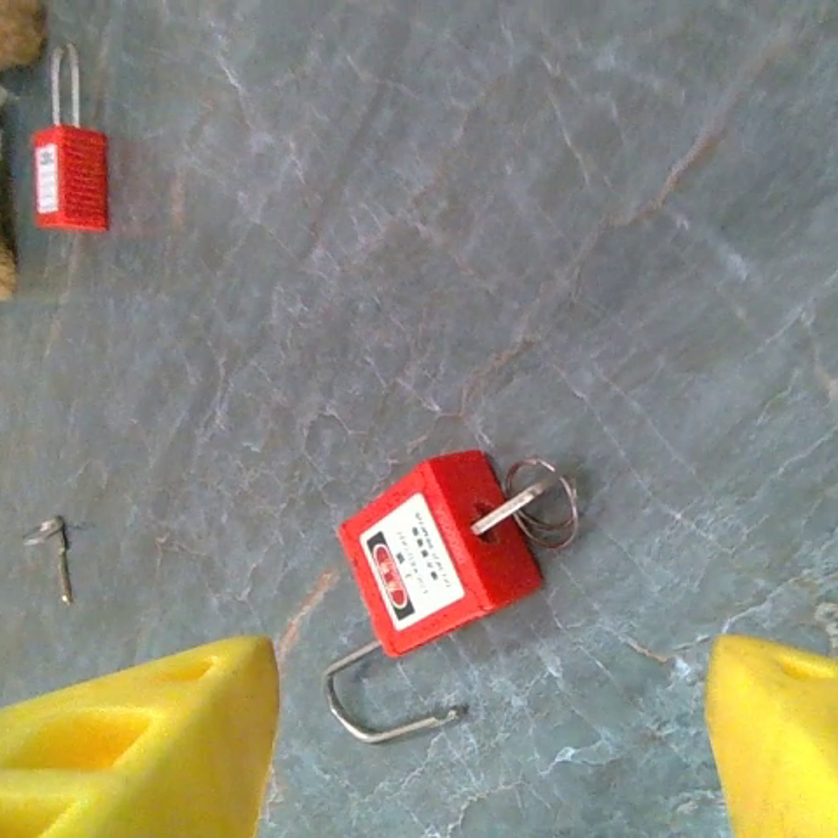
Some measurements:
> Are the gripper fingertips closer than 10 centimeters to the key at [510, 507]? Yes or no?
yes
